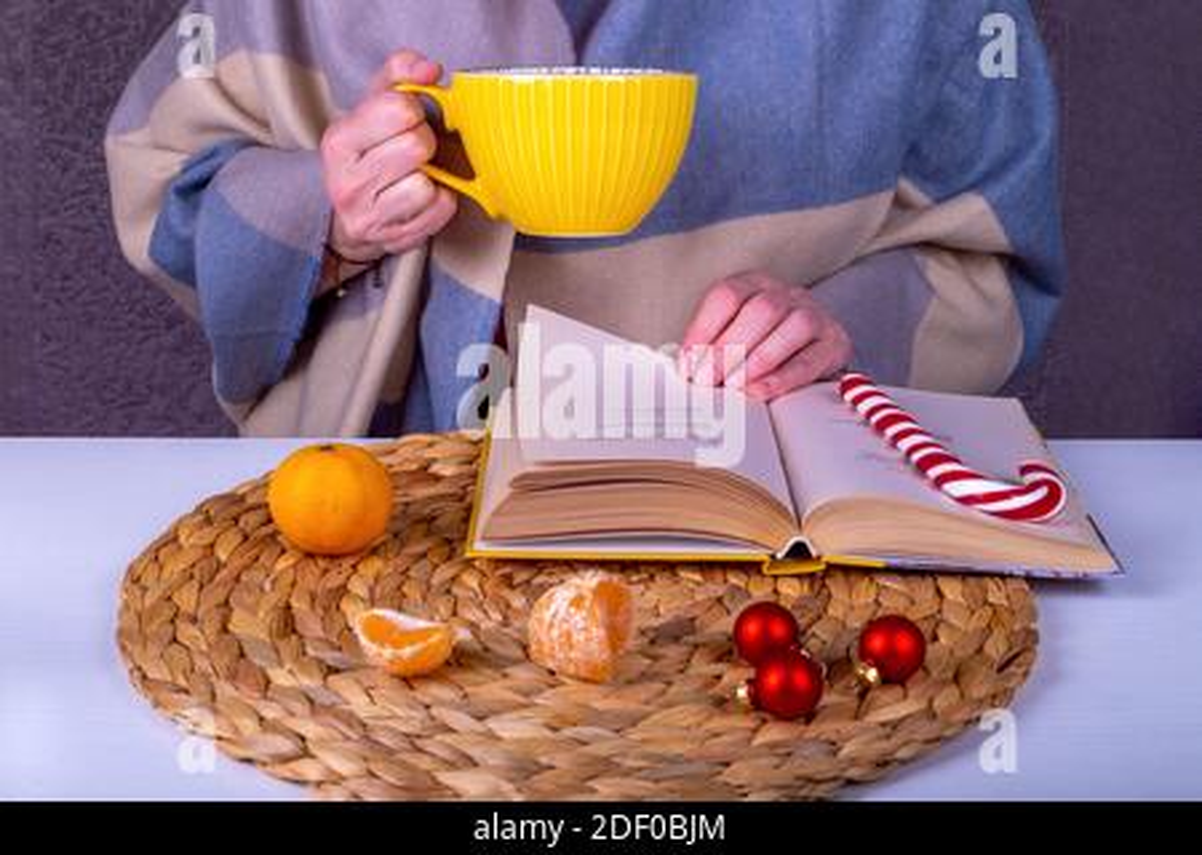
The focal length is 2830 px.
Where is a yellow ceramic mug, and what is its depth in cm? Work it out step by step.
Location: (567, 145)
Edges: (399, 89), (687, 145)
Apparent size = √((687 - 399)² + (145 - 89)²) = 293 px
Actual size ≈ 14.0 cm
Distance from the camera = focal length · actual size / apparent size = 2830 · 14.0 / 293 = 135.2 cm
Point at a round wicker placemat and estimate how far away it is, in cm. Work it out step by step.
Location: (503, 709)
Edges: (126, 637), (1008, 701)
Apparent size = √((1008 - 126)² + (701 - 637)²) = 884 px
Actual size ≈ 36.4 cm
Distance from the camera = focal length · actual size / apparent size = 2830 · 36.4 / 884 = 116.5 cm
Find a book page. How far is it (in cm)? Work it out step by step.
Location: (888, 474)
Edges: (778, 436), (1077, 498)
Apparent size = √((1077 - 778)² + (498 - 436)²) = 305 px
Actual size ≈ 15.0 cm
Distance from the camera = focal length · actual size / apparent size = 2830 · 15.0 / 305 = 139.2 cm
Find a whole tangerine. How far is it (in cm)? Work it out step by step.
Location: (332, 500)
Edges: (268, 498), (393, 500)
Apparent size = √((393 - 268)² + (500 - 498)²) = 125 px
Actual size ≈ 5.7 cm
Distance from the camera = focal length · actual size / apparent size = 2830 · 5.7 / 125 = 129.0 cm
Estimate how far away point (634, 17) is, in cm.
168.2
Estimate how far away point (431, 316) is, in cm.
170.0
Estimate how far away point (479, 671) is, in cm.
116.9
